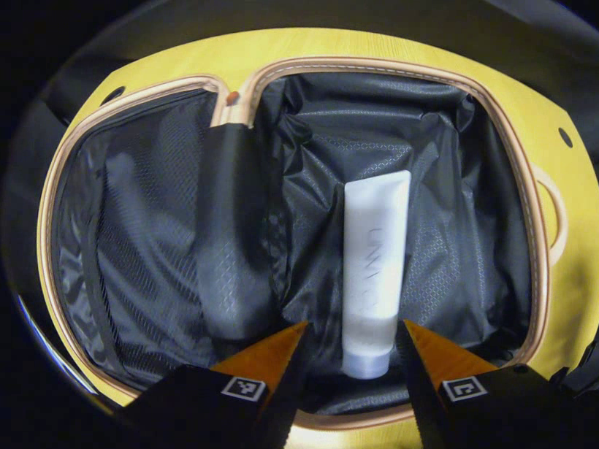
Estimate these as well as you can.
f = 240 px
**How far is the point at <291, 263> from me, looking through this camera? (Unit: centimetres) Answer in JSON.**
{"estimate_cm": 15.8}

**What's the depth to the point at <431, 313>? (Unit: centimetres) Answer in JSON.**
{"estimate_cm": 15.3}

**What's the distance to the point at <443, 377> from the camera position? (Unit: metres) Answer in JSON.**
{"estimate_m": 0.059}

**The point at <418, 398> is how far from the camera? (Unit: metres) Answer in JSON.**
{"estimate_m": 0.057}

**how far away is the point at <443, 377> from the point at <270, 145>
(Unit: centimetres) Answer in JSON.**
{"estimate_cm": 18.7}

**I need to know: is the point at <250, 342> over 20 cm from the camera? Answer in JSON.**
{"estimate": false}

